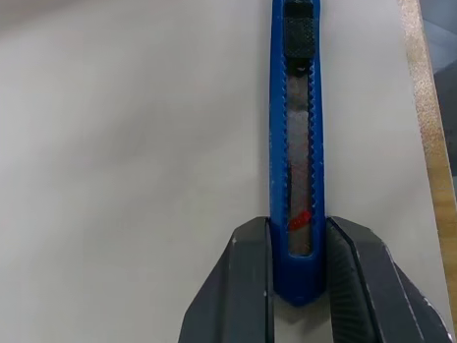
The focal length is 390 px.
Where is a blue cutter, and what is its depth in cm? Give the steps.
Pixel: (296, 144)
Endpoints: (269, 137), (322, 137)
Size in the image = 322 - 269 = 53 px
Real size ≈ 1.5 cm
Depth = focal length * real size / size in the image = 390 * 1.5 / 53 = 11.0 cm
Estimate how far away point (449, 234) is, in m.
0.098
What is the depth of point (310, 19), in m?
0.115
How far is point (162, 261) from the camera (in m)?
0.103
